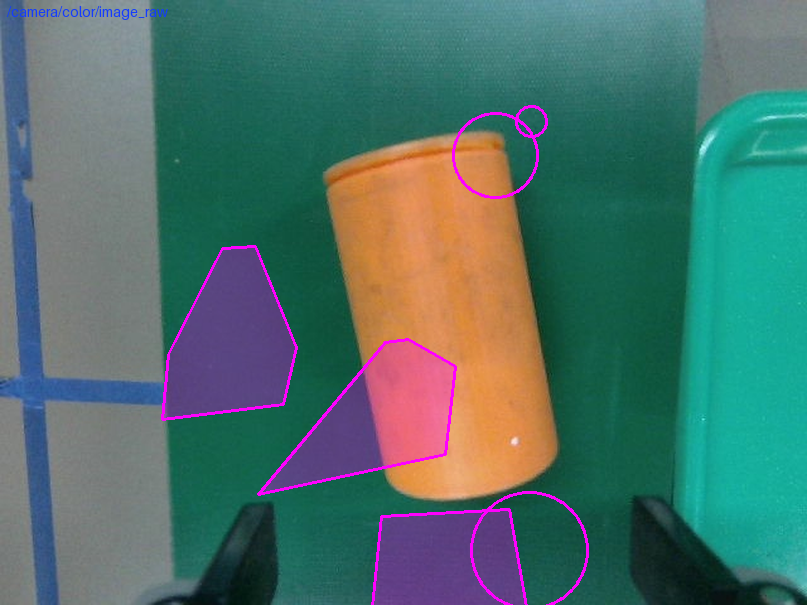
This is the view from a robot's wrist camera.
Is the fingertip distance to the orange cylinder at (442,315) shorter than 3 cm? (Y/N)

N

